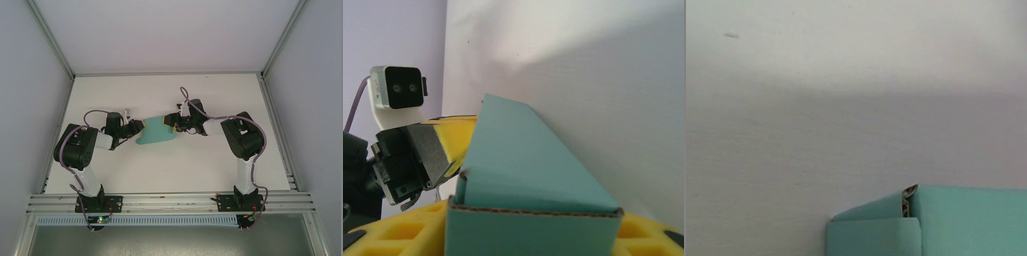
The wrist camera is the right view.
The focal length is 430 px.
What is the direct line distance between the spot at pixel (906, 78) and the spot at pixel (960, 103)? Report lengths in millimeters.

40 mm

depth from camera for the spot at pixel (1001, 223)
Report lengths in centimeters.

9.7 cm

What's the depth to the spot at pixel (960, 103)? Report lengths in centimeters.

18.9 cm

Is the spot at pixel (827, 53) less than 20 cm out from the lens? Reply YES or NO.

YES

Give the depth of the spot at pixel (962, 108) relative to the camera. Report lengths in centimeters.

19.0 cm

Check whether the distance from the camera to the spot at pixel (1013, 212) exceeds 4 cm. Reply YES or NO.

YES

